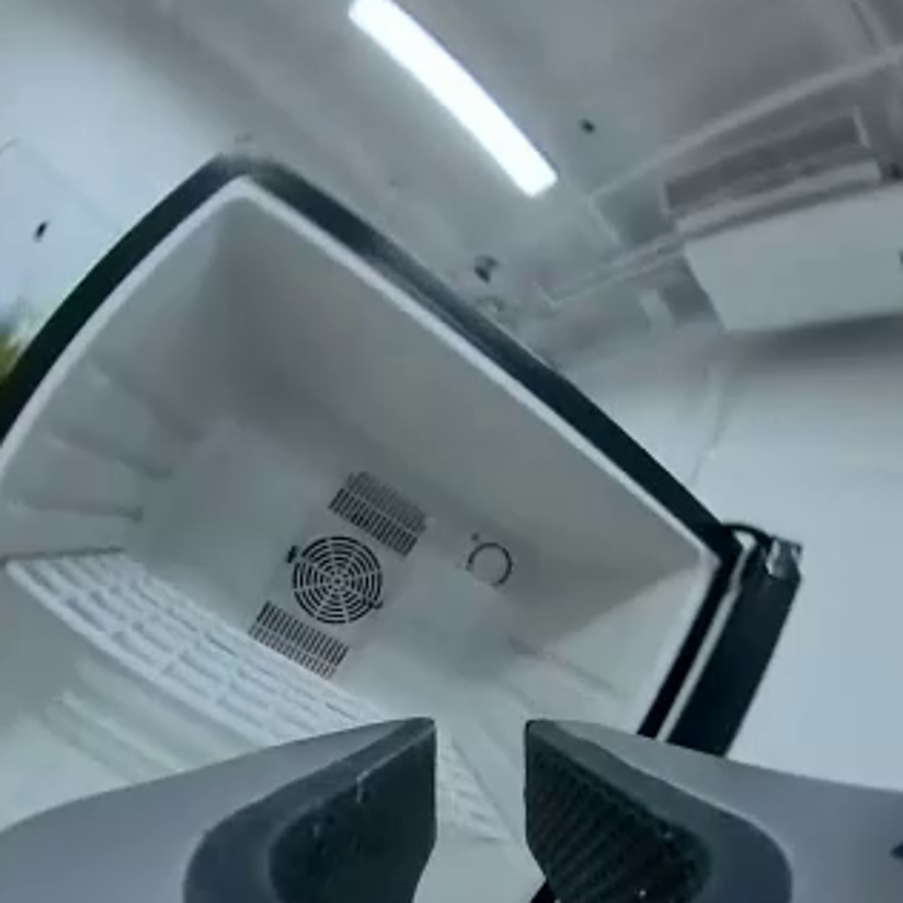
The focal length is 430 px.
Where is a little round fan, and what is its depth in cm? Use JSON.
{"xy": [327, 572], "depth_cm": 37.6}
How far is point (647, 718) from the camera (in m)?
0.247
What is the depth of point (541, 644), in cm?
37.0
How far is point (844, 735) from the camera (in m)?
0.972
